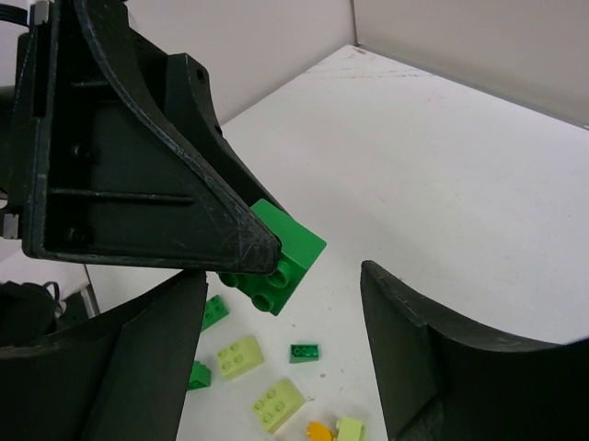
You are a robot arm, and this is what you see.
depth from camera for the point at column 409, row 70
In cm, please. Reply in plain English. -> Roughly 69.2 cm from the viewpoint.
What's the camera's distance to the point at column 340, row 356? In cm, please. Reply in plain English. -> 40.6 cm or so.
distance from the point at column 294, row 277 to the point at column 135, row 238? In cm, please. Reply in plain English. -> About 5.9 cm apart.
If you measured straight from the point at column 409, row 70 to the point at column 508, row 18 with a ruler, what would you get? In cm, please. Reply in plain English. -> Roughly 19.1 cm in a straight line.
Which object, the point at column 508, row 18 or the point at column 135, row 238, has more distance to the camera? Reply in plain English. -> The point at column 508, row 18 sits farther back.
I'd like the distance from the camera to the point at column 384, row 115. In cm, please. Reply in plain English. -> Its depth is about 63.2 cm.
